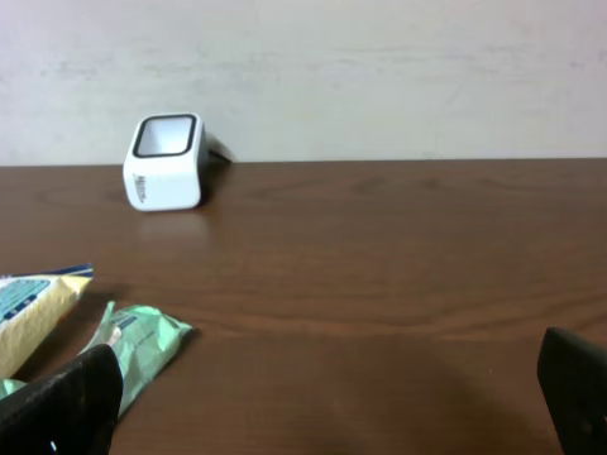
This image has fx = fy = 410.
Between point (x=124, y=290) and point (x=205, y=57), the more distant from the lens is point (x=205, y=57).
Point (x=159, y=132) appears at a camera distance of 20.4 inches.
Of point (x=256, y=101) and point (x=115, y=254), the one sitting further away is point (x=256, y=101).
Going straight from point (x=159, y=132) to point (x=115, y=254) covers 6.7 inches.
